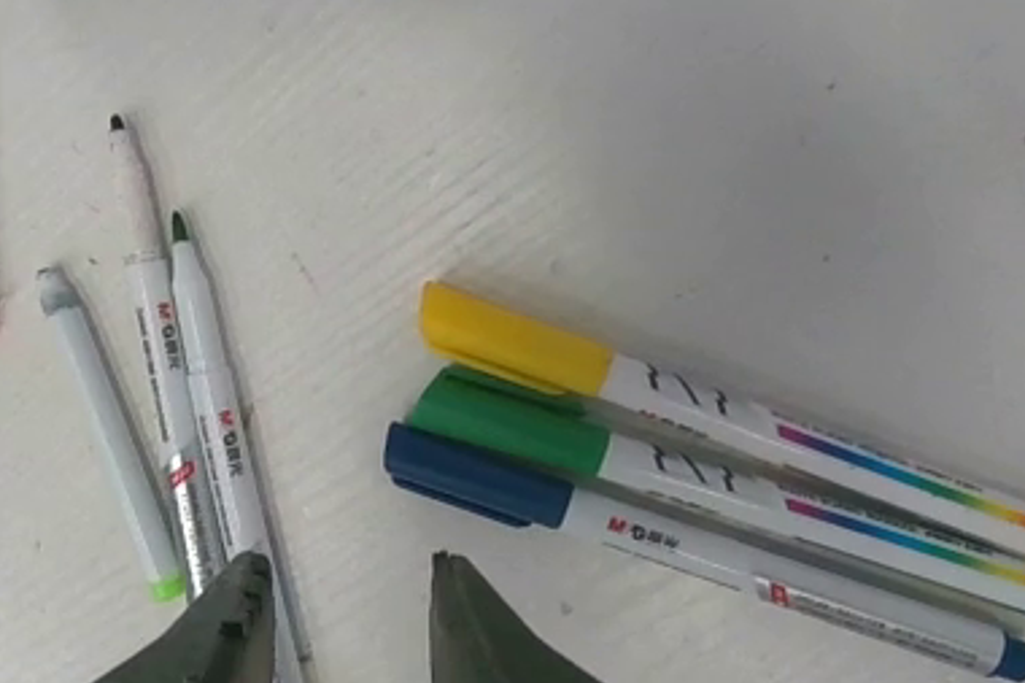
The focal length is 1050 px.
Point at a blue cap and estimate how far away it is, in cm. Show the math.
Pixel: (470, 479)
Endpoints: (387, 449), (565, 512)
Size in pixels = √((565 − 387)² + (512 − 449)²) = 189 px
Physical size ≈ 4.0 cm
Depth = focal length × physical size ÷ size in pixels = 1050 × 4.0 ÷ 189 = 22.2 cm
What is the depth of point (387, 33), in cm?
22.0
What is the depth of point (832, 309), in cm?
21.4
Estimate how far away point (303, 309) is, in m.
0.236
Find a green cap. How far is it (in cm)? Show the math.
Pixel: (540, 430)
Endpoints: (423, 395), (607, 446)
Size in pixels = √((607 − 423)² + (446 − 395)²) = 191 px
Physical size ≈ 4.0 cm
Depth = focal length × physical size ÷ size in pixels = 1050 × 4.0 ÷ 191 = 22.0 cm
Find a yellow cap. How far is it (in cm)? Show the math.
Pixel: (470, 330)
Endpoints: (421, 312), (603, 380)
Size in pixels = √((603 − 421)² + (380 − 312)²) = 194 px
Physical size ≈ 4.0 cm
Depth = focal length × physical size ÷ size in pixels = 1050 × 4.0 ÷ 194 = 21.6 cm
